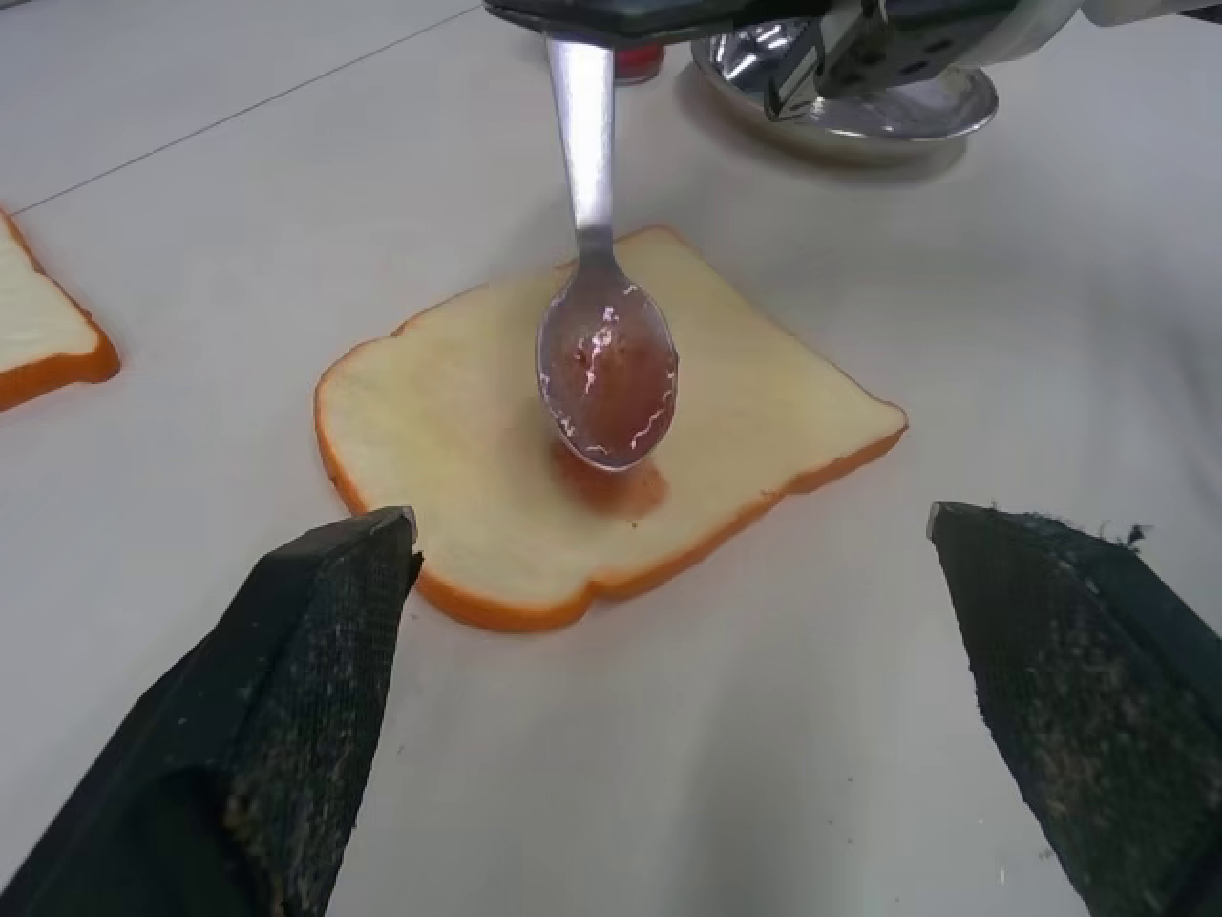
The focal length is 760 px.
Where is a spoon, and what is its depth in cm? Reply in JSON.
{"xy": [604, 348], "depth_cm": 14.9}
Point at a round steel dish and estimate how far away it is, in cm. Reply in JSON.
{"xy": [881, 128], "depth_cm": 32.7}
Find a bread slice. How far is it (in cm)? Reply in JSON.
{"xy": [430, 421], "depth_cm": 19.0}
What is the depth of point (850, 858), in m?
0.144
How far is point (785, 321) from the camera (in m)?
0.247
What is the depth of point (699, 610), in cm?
17.6
